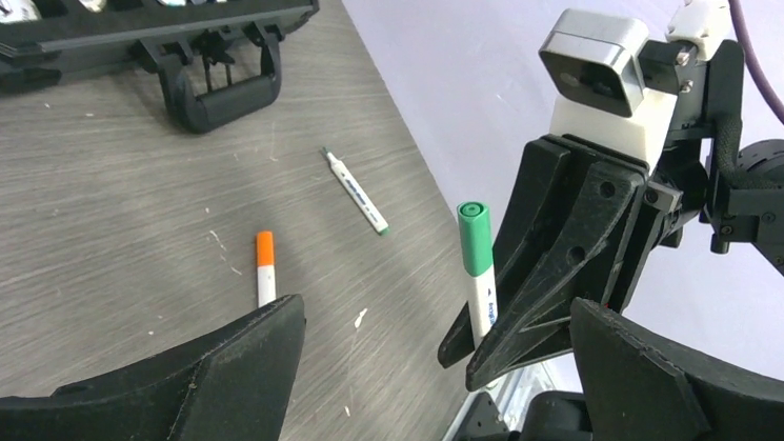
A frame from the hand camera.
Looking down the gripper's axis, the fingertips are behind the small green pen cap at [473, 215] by 1.5 in.
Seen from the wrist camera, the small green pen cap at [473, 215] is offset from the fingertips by 0.5 in right.
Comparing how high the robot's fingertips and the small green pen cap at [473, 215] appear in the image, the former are lower.
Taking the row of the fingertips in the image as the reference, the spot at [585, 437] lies below it.
